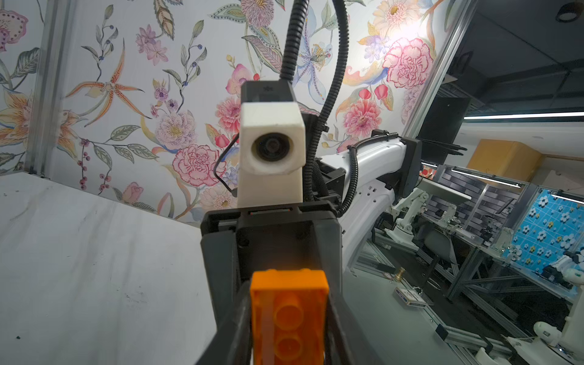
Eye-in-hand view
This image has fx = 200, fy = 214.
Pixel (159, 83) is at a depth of 59.5 cm.
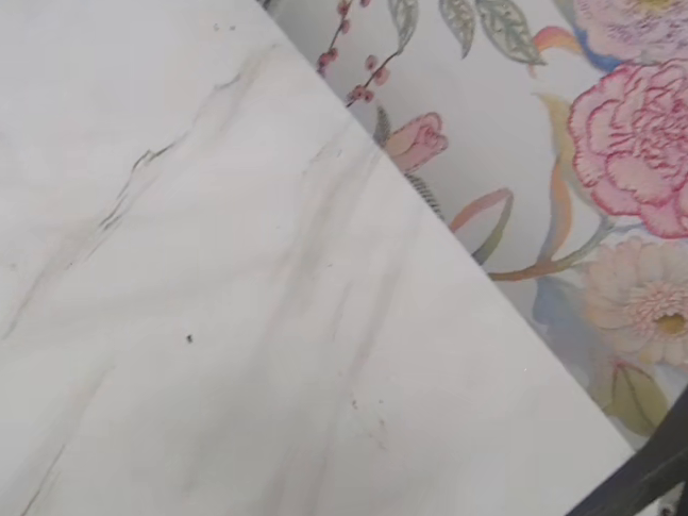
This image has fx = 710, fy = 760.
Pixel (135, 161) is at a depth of 46.5 cm.
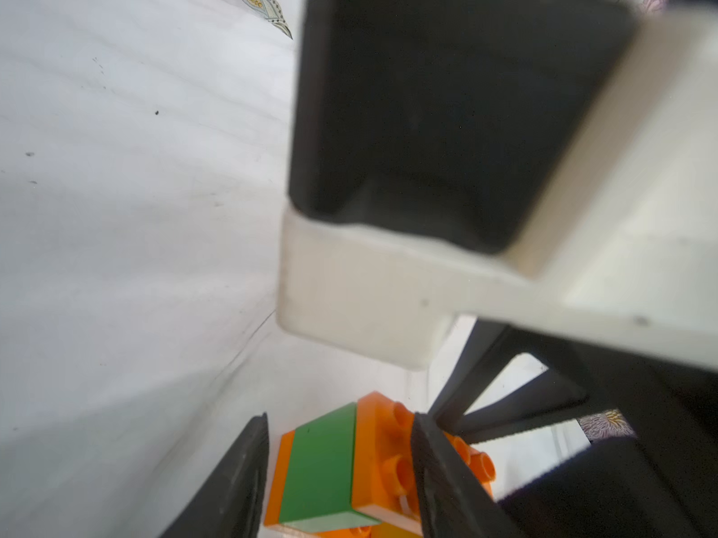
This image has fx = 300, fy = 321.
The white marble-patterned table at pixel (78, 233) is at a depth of 11.4 cm.
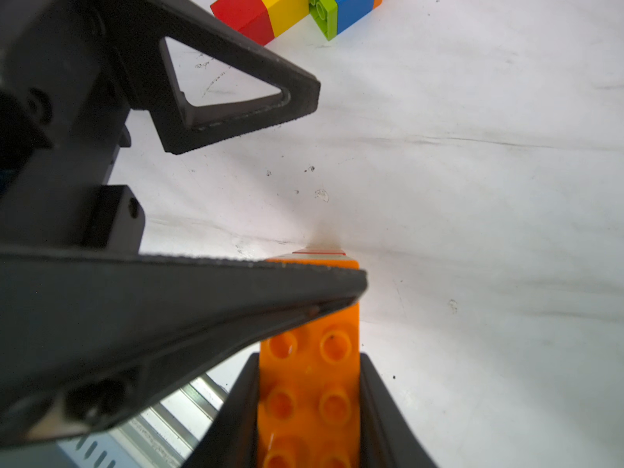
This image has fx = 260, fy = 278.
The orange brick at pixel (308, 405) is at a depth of 7.6 cm.
